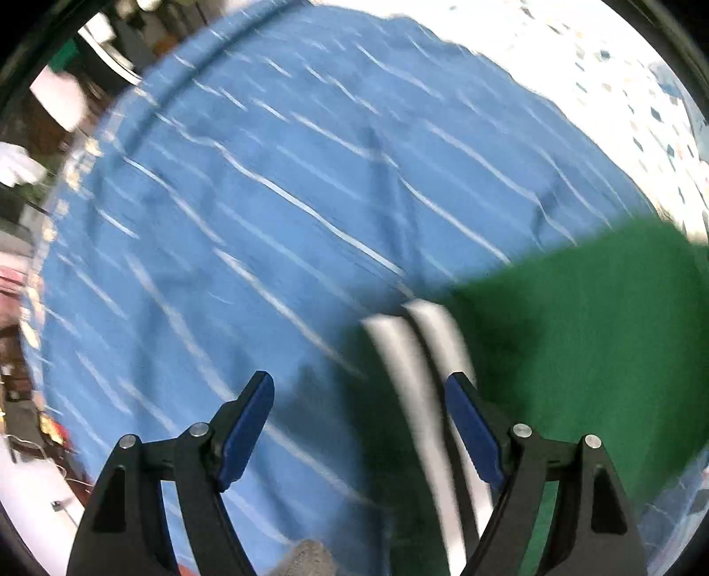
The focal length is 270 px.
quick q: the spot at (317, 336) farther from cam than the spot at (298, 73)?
No.
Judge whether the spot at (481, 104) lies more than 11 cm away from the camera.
Yes.
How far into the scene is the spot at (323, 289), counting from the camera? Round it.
About 17 cm.
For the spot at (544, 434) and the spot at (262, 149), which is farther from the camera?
The spot at (262, 149).
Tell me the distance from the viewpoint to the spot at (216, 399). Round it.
About 16 cm.
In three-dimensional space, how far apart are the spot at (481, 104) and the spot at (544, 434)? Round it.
About 28 cm.
